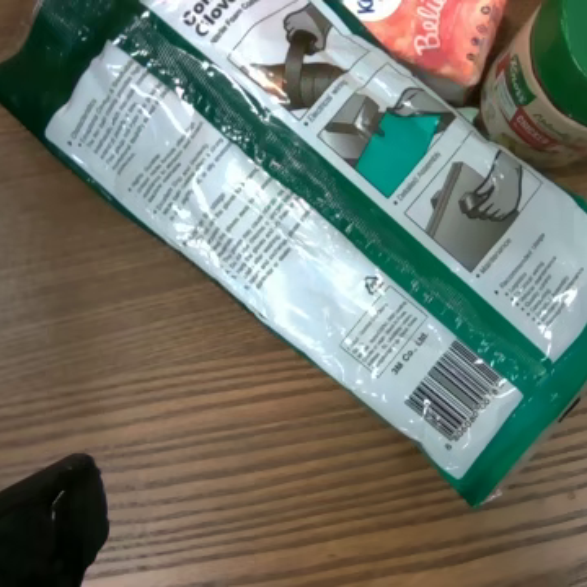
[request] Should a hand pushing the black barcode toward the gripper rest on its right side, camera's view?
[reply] yes
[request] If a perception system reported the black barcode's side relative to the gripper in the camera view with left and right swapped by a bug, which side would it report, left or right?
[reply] left
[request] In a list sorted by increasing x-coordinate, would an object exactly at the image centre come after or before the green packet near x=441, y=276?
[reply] before
